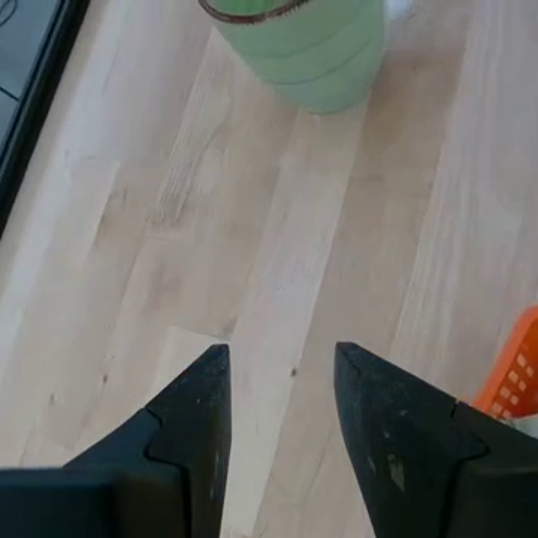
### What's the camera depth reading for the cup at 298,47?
23.2 centimeters

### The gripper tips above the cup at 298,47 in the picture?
no

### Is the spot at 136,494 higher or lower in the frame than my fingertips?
lower

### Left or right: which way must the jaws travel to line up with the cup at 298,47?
right

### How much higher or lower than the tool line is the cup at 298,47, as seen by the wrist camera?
7.9 centimeters up

